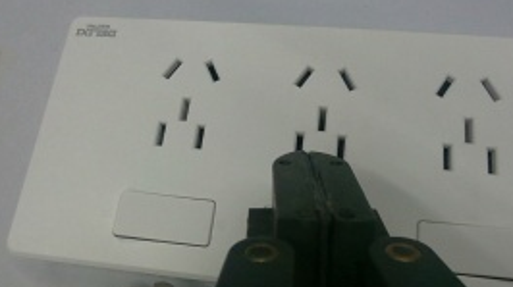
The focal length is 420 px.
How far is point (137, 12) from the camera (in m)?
0.18
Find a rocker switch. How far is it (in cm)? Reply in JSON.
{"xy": [162, 218], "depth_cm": 12.6}
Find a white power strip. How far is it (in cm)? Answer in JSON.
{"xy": [365, 104], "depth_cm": 13.2}
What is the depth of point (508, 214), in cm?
11.8
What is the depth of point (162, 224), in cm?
12.5
